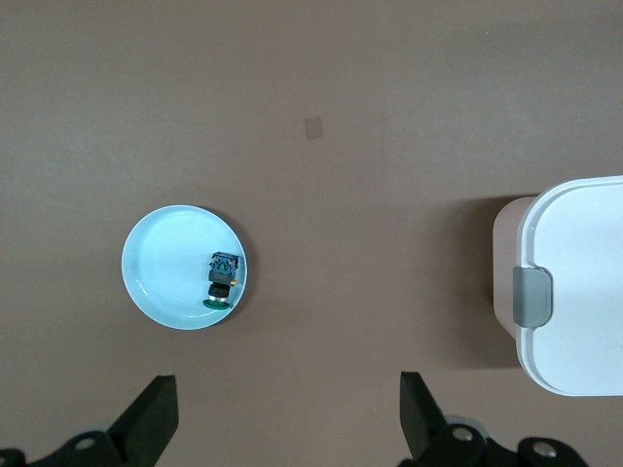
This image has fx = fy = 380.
lens-to-point at 59,19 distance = 530 mm
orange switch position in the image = orange switch not found
lens-to-point at 399,316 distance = 559 mm
